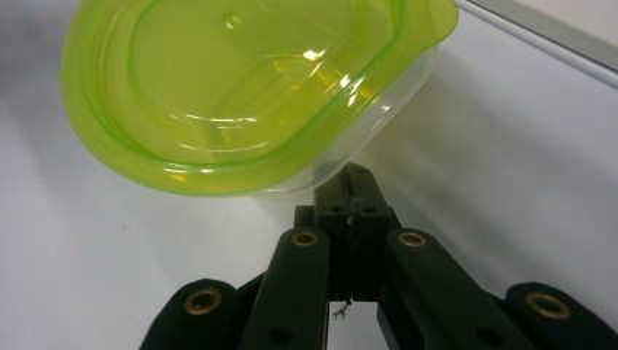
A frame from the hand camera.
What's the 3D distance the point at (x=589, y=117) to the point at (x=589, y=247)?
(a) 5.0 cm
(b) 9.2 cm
a
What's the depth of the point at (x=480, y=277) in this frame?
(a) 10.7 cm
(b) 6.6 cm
a
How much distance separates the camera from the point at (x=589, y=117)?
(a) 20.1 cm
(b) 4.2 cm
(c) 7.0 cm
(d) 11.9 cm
d
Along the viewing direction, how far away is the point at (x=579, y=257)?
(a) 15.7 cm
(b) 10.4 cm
b
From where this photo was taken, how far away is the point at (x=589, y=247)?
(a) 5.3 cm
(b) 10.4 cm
b
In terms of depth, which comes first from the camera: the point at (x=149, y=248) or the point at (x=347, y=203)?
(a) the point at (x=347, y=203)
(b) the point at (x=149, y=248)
a
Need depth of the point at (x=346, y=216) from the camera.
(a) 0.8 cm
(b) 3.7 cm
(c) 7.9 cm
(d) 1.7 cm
c
